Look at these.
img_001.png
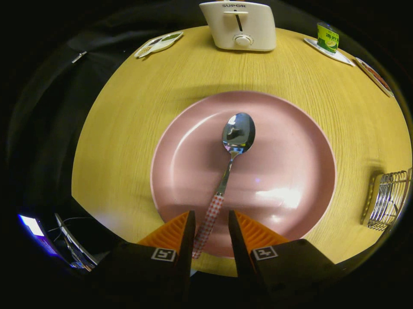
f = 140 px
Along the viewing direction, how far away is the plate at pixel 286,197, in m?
around 0.124 metres

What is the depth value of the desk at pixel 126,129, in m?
around 0.219 metres

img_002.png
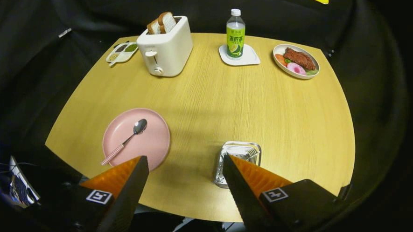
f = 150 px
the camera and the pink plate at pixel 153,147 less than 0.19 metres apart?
no

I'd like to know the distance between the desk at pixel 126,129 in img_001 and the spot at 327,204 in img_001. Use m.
around 0.311 metres

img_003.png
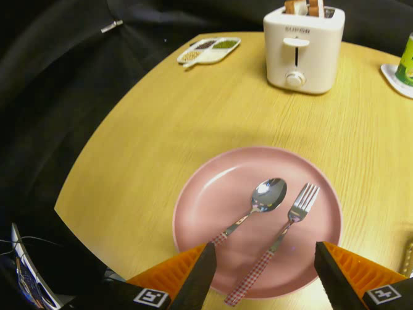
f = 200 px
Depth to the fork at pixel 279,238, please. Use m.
around 0.186 metres

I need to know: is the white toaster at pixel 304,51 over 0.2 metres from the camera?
yes

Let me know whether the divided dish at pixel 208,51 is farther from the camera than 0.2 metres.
yes

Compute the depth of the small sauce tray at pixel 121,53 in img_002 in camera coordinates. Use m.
around 0.588 metres

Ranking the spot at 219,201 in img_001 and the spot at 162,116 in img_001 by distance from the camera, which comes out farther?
the spot at 162,116 in img_001

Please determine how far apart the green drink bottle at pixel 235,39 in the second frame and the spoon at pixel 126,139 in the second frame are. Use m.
around 0.463 metres

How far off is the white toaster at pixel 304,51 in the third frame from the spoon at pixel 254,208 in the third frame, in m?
around 0.268 metres

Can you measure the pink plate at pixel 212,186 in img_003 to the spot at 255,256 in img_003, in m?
around 0.111 metres

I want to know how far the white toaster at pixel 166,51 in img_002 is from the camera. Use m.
around 0.381 metres

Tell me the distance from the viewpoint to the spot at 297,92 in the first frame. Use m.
around 0.155 metres

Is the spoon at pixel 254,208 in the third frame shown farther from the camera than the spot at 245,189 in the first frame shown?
yes

